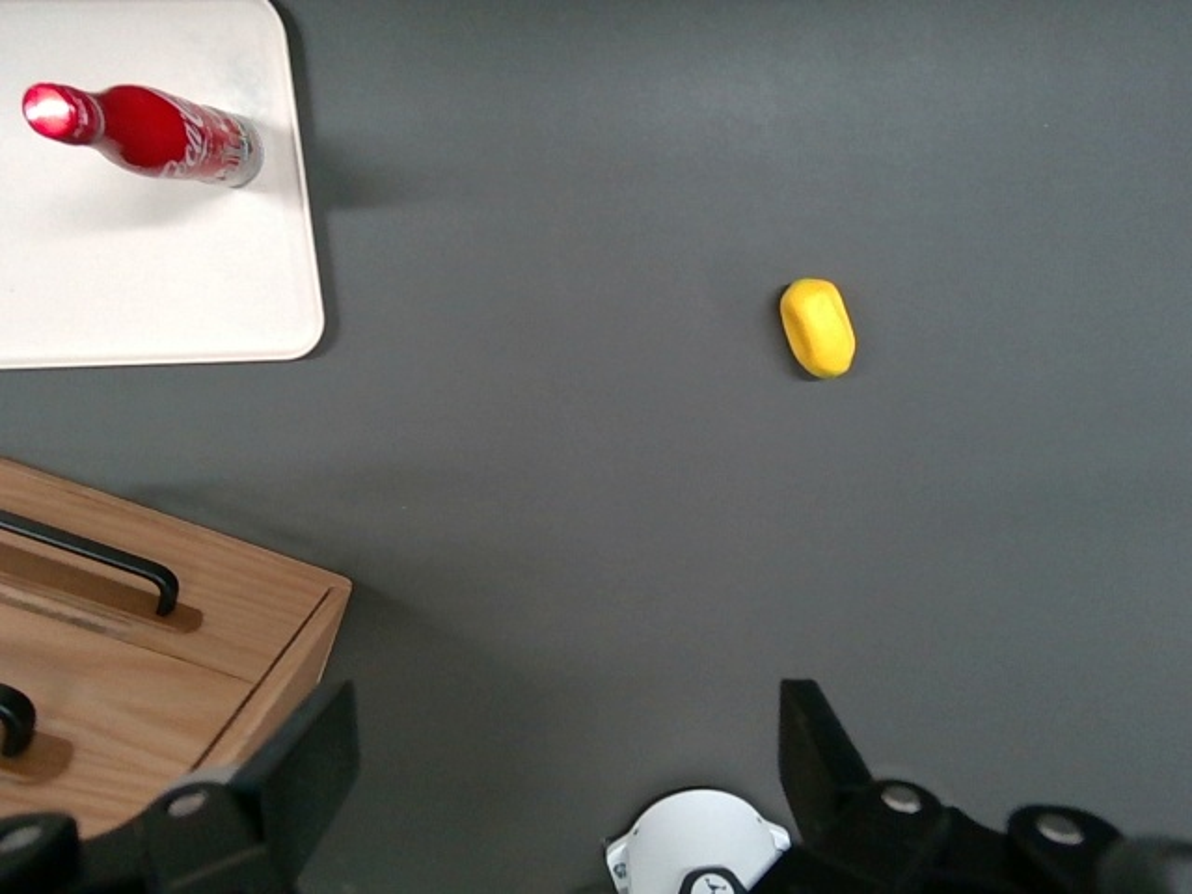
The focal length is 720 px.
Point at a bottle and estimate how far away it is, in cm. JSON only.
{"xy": [142, 129], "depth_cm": 40.8}
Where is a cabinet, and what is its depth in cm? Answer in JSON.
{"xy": [149, 671], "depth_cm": 45.0}
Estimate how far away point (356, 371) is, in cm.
58.9
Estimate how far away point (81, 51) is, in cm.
51.2
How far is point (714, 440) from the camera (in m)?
0.620
